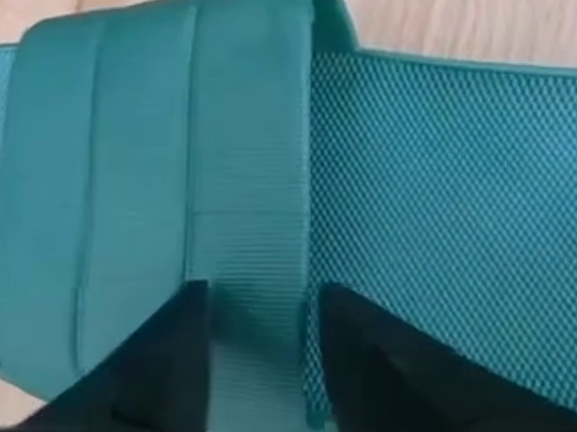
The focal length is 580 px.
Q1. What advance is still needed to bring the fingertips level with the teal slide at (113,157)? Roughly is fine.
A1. Still 3 centimeters.

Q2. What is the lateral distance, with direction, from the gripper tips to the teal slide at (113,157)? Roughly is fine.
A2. I'd say 4 centimeters to the left.

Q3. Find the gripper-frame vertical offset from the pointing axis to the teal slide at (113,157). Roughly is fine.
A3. The gripper should go 2 centimeters up.

